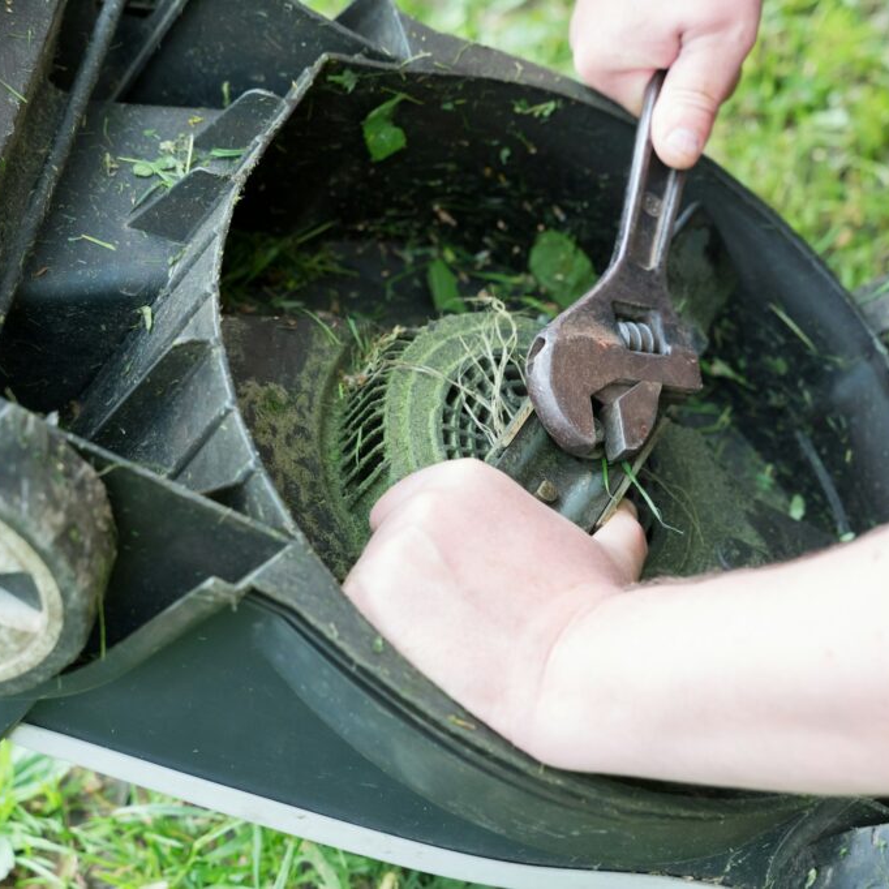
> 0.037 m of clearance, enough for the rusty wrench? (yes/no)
No.
